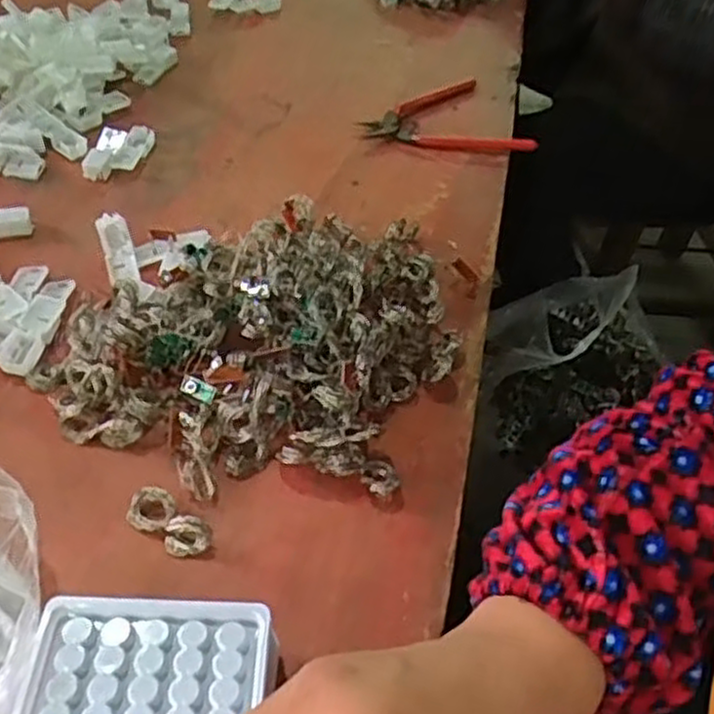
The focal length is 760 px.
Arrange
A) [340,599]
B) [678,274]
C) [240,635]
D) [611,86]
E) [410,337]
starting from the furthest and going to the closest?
[678,274], [611,86], [410,337], [340,599], [240,635]

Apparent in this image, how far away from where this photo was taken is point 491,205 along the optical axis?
0.608 metres

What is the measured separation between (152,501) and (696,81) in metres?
0.733

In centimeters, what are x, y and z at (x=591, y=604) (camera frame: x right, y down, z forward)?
(8.3, 8.8, 27.1)

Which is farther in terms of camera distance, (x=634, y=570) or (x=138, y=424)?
(x=138, y=424)

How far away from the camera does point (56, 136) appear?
607 mm

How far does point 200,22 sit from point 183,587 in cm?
60.2

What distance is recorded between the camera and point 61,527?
1.259 feet

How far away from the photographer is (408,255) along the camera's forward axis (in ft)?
1.745

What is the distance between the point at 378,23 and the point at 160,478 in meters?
0.575

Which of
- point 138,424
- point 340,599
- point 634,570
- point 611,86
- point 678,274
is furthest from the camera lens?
point 678,274

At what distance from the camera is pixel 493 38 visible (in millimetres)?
807

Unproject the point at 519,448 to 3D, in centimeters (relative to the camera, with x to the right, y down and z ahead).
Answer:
(19.9, 11.2, 93.6)

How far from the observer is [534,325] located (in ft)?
3.099

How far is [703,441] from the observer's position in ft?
1.055

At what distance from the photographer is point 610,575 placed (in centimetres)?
27.2

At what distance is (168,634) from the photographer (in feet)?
1.045

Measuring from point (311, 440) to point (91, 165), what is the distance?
31.7 cm

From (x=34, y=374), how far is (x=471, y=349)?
266 millimetres

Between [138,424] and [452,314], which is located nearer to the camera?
[138,424]

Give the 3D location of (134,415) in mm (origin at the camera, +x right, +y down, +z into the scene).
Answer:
(-121, 32, 416)

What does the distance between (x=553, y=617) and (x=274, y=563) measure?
0.152m

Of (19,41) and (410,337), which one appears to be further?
(19,41)
